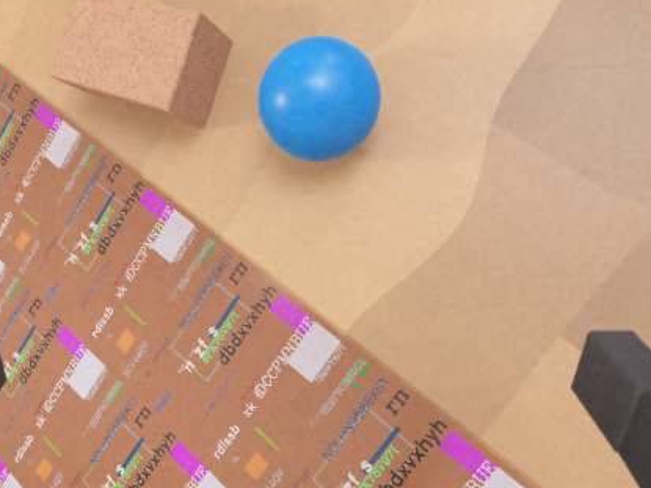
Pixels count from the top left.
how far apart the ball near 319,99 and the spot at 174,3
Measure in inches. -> 4.3 in
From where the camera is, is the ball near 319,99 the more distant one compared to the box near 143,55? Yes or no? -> No
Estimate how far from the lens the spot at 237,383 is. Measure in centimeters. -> 100.4 cm
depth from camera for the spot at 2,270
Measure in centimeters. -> 116.6 cm
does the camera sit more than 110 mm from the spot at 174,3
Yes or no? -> Yes
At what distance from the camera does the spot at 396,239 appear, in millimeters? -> 201 mm
